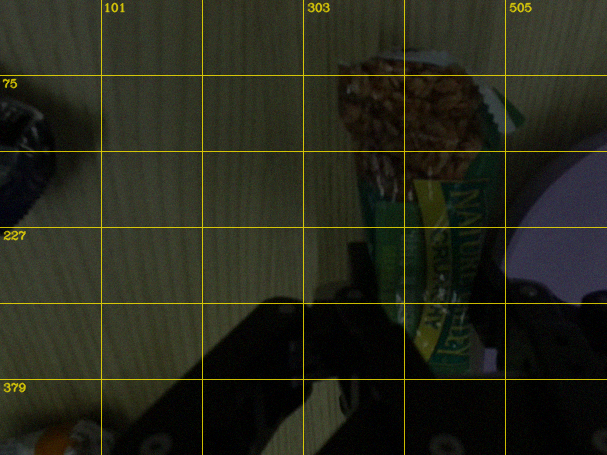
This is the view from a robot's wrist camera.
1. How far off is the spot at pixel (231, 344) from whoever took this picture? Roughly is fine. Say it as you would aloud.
eleven centimetres
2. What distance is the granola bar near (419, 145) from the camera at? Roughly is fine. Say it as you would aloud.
thirteen centimetres
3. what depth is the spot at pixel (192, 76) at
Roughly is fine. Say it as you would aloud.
sixteen centimetres
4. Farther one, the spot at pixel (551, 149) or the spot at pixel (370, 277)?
the spot at pixel (551, 149)
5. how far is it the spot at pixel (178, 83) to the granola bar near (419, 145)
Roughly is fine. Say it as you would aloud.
nine centimetres
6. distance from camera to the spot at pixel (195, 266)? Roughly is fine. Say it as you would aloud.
twenty centimetres
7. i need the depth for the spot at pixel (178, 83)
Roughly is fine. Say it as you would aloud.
sixteen centimetres
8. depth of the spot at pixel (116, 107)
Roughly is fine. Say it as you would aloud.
seventeen centimetres
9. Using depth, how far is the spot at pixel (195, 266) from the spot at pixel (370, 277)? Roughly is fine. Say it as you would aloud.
nine centimetres
